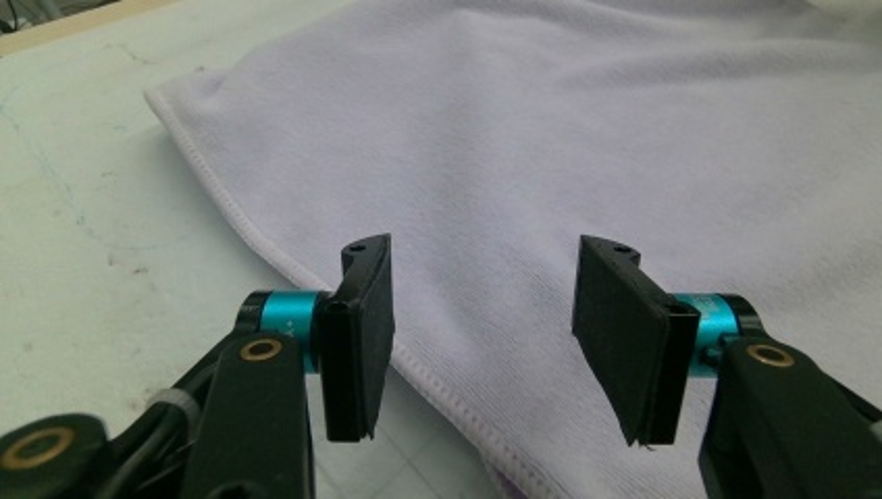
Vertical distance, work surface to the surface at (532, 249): 0.0 in
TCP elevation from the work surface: 2.0 in
